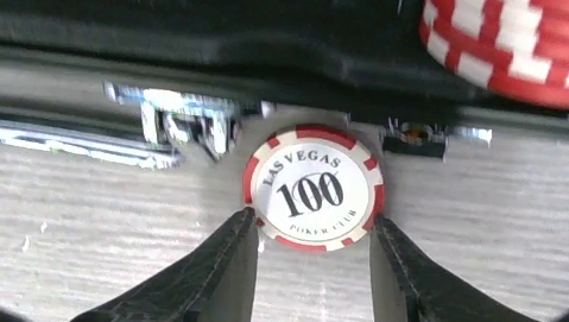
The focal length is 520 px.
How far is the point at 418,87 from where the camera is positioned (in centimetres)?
8.5

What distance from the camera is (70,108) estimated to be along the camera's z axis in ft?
0.48

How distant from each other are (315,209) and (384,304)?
0.04 metres

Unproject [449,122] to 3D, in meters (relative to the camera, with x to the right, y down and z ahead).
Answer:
(0.031, -0.007, 0.093)

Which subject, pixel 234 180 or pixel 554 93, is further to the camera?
pixel 234 180

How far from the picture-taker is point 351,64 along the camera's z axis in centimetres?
8.6

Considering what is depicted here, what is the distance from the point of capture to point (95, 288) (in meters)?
0.18

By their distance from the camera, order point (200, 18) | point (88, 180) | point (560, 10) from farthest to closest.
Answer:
1. point (88, 180)
2. point (200, 18)
3. point (560, 10)

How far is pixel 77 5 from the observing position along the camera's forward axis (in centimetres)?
9.5

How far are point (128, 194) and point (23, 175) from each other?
0.03m

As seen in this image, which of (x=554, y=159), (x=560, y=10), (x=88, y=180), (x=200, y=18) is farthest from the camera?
(x=88, y=180)

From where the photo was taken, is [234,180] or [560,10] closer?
[560,10]

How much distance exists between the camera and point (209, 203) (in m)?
0.15

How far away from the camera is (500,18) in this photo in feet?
0.25

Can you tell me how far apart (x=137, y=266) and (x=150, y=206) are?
25 millimetres

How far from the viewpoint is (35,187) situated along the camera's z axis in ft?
0.53

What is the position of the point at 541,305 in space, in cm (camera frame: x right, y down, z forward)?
(8.0, 4.5, 15.4)

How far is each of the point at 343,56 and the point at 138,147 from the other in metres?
0.07

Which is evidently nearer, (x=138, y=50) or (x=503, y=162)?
(x=138, y=50)

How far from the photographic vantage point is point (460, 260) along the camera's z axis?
15.1cm

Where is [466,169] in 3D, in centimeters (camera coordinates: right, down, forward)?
(5.0, 0.2, 13.7)
